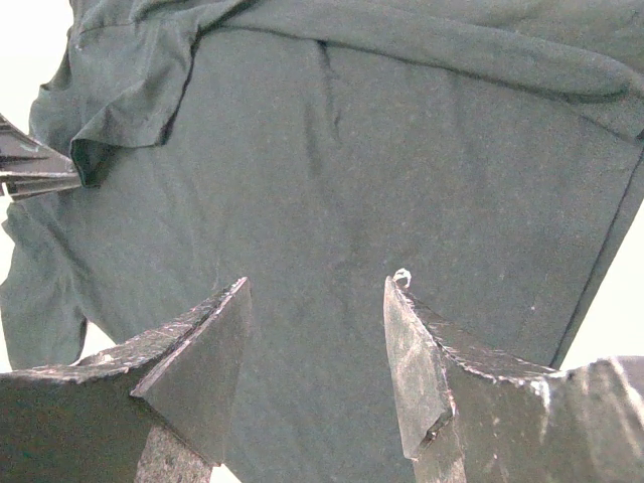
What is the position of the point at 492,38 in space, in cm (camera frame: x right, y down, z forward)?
(10.6, -13.1, 25.6)

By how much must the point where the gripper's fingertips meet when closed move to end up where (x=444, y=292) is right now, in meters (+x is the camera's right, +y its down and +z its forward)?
(0.083, 0.017, 0.118)

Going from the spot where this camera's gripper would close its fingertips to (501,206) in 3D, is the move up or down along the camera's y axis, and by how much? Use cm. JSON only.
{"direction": "up", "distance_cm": 4.0}

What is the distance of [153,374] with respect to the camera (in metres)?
0.069

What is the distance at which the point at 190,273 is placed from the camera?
1.248 feet

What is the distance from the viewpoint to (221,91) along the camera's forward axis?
0.391 meters

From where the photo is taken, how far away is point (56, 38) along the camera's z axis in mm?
570

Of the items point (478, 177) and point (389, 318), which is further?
point (478, 177)

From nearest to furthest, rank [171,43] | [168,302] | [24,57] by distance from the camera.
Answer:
[168,302] → [171,43] → [24,57]

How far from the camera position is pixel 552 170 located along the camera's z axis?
0.805ft

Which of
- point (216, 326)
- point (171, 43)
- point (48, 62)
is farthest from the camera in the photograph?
point (48, 62)

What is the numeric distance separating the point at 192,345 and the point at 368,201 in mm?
228

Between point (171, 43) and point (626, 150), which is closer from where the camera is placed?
point (626, 150)

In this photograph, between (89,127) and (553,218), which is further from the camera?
(89,127)

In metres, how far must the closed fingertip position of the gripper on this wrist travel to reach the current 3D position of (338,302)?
0.157

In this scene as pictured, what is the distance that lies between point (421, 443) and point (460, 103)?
0.249 m

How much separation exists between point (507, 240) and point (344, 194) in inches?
4.87

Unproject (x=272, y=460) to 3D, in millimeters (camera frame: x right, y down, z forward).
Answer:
(-46, 176, 314)

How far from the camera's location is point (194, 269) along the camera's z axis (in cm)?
37.9

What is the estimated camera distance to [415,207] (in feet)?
0.931

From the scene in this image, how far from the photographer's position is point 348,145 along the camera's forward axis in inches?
12.43

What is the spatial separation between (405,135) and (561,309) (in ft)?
0.515

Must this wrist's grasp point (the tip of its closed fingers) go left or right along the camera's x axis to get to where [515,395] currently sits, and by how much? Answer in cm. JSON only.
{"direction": "right", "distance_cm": 2.6}

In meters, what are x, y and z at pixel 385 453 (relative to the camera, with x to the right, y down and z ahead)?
(0.039, 0.148, 0.272)

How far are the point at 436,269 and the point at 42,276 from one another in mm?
503

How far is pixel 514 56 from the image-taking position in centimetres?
24.7

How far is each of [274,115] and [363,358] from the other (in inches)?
8.75
